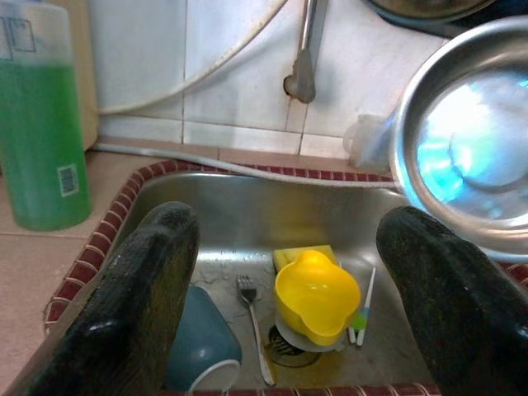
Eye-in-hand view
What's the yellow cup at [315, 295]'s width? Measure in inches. 4.2
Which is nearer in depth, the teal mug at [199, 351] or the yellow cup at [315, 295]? teal mug
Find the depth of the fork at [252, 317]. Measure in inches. 17.2
